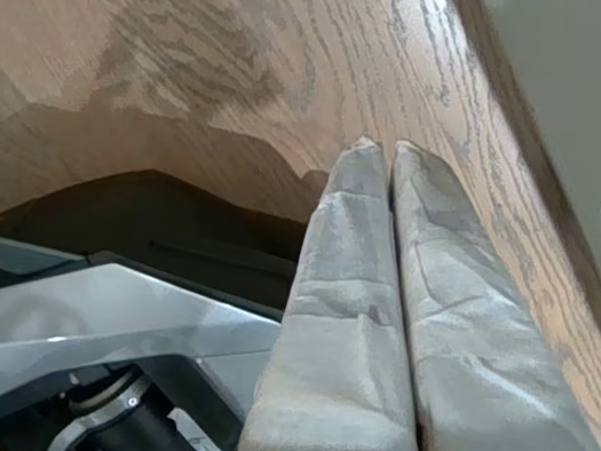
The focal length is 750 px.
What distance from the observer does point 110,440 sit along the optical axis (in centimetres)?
75.8

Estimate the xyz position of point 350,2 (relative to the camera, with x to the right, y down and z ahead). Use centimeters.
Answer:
(5.0, -21.4, 70.8)

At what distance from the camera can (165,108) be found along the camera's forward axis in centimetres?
79.5

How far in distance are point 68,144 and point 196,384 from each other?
34.9 cm

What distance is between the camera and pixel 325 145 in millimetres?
786

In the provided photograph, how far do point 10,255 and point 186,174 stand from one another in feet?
0.802

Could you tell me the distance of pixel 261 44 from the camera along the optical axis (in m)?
0.743

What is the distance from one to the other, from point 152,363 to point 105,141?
301 millimetres

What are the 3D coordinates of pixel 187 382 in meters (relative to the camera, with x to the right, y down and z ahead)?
(-0.094, 0.132, 0.634)

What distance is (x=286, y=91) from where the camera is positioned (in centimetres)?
76.5

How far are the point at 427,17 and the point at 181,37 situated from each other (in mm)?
247

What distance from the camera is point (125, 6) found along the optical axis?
745 mm

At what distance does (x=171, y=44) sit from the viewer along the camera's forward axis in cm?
75.7

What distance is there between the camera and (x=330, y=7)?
713 mm

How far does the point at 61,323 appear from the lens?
24.49 inches

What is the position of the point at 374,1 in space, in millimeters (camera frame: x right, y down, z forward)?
(72, -214, 704)

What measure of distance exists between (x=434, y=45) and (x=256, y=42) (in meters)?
0.176
